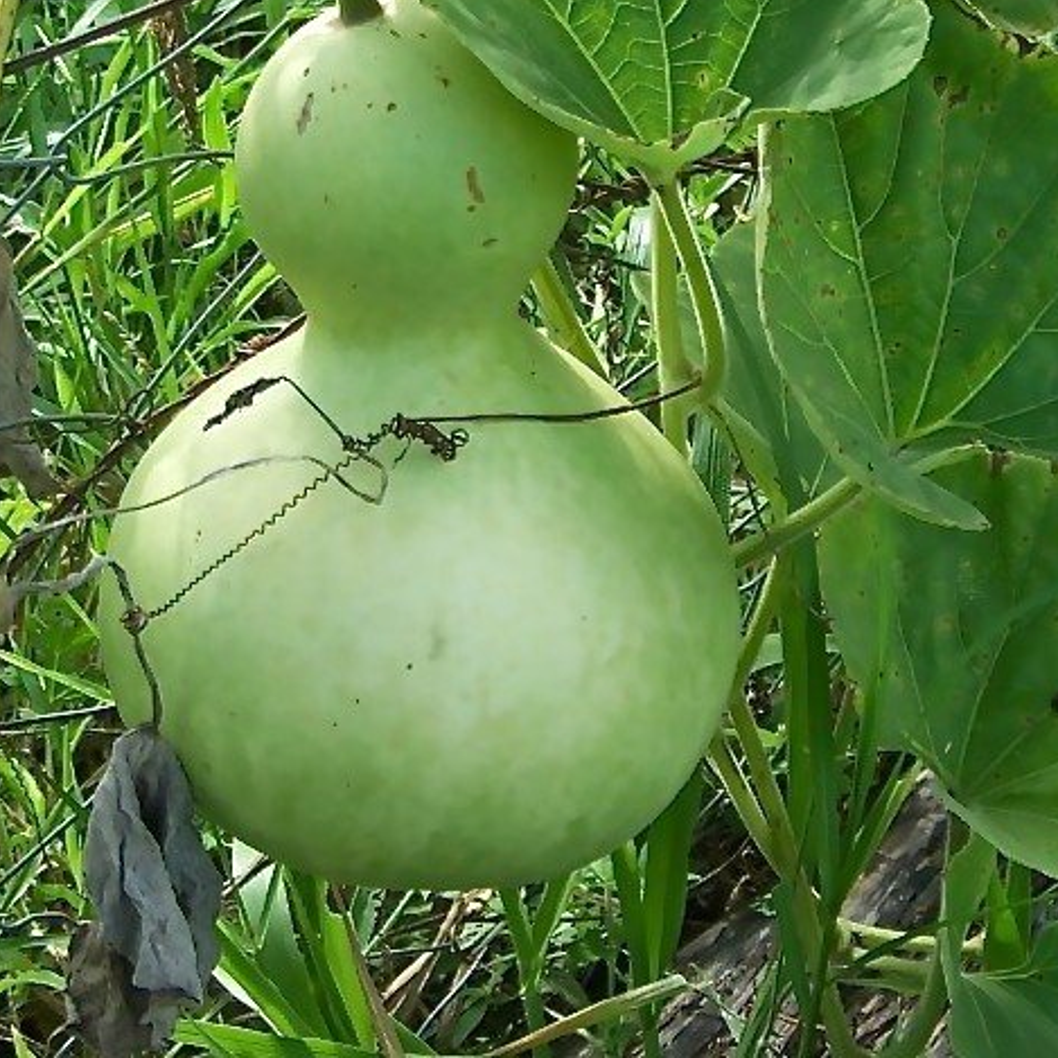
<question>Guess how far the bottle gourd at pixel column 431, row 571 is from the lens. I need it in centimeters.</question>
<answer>83.2 centimeters</answer>
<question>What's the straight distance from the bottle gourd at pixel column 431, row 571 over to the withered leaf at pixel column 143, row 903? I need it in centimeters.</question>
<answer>12.2 centimeters</answer>
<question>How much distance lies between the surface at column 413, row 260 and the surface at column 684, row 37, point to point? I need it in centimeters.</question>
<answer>10.2 centimeters</answer>
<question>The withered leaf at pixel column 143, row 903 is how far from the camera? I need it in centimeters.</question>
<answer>83.0 centimeters</answer>
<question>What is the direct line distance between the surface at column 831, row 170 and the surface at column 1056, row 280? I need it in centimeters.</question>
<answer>7.9 centimeters</answer>
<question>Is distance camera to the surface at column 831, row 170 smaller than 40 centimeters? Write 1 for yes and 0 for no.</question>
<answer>0</answer>
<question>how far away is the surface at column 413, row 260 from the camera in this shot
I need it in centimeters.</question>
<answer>87.0 centimeters</answer>
